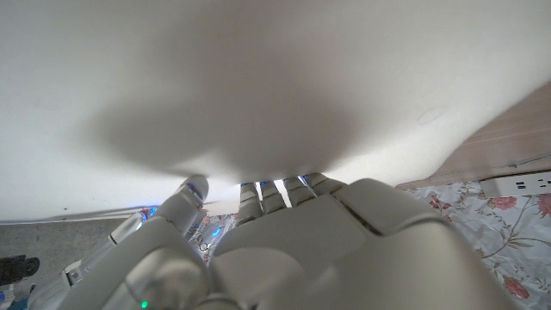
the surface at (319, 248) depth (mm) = 59
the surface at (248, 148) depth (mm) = 89
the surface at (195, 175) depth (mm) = 114
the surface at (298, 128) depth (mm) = 78
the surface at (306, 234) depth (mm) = 63
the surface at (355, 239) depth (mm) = 58
